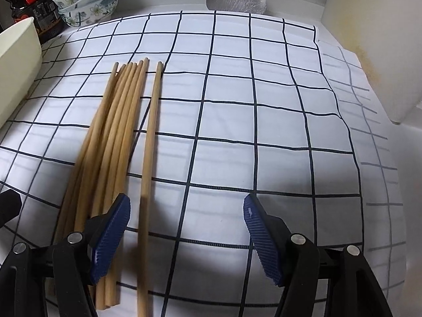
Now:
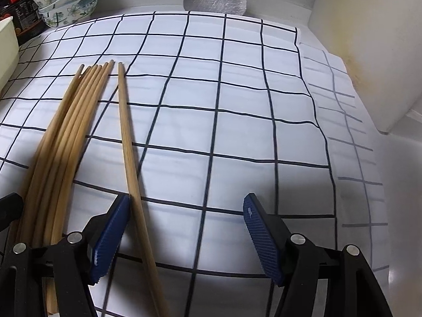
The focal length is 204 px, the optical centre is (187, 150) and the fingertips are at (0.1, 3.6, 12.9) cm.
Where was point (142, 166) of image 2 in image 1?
[195, 156]
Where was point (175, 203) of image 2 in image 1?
[228, 187]
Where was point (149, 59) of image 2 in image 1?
[184, 57]
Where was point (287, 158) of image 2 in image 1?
[318, 146]
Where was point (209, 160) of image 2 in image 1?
[254, 149]
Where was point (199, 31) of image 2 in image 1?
[227, 30]
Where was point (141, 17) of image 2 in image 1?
[168, 16]
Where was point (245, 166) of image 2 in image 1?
[285, 153]
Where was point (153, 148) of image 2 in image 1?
[202, 139]
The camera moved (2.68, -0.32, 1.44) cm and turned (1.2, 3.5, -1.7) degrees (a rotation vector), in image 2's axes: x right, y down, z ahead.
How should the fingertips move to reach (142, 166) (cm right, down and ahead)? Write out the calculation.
Match in image 1: (195, 156)
Lens distortion: small
Without the rotation = (195, 156) rotated by (-1.2, -3.5, 1.7) degrees = (182, 160)
Parallax in x = 182 - 142 = 40 px
Pixels from centre = 182 - 187 = -5 px
Depth = (focal length * move right - pixels from centre * move ahead) / parallax = (204 * 2.68 - (-5) * 1.44) / 40 = (546.72 - (-7.2)) / 40 = 553.92 / 40 = 13.8 cm
Right of the camera = (x - centre x) * depth / focal length = (142 - 187) * 13.8 / 204 = -3.0 cm
Down from the camera = (y - centre y) * depth / focal length = (166 - 150) * 13.8 / 204 = 1.1 cm
Offset = (right, down, depth) - fingertips = (-3.0, 1.1, 13.8) - (0.1, 3.6, 12.9) = (-3.1, -2.5, 0.9) cm
Would the fingertips close on that exact spot? no
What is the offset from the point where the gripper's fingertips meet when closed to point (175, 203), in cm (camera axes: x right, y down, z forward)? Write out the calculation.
Match in image 1: (228, 187)
Lens distortion: small
Without the rotation = (228, 187) rotated by (-1.2, -3.5, 1.7) degrees = (214, 192)
Parallax in x = 214 - 175 = 39 px
Pixels from centre = 214 - 187 = 27 px
Depth = (focal length * move right - pixels from centre * move ahead) / parallax = (204 * 2.68 - 27 * 1.44) / 39 = (546.72 - 38.88) / 39 = 507.84 / 39 = 13.0 cm
Right of the camera = (x - centre x) * depth / focal length = (175 - 187) * 13.0 / 204 = -0.8 cm
Down from the camera = (y - centre y) * depth / focal length = (203 - 150) * 13.0 / 204 = 3.4 cm
Offset = (right, down, depth) - fingertips = (-0.8, 3.4, 13.0) - (0.1, 3.6, 12.9) = (-0.9, -0.2, 0.1) cm
Would the fingertips close on that exact spot? yes
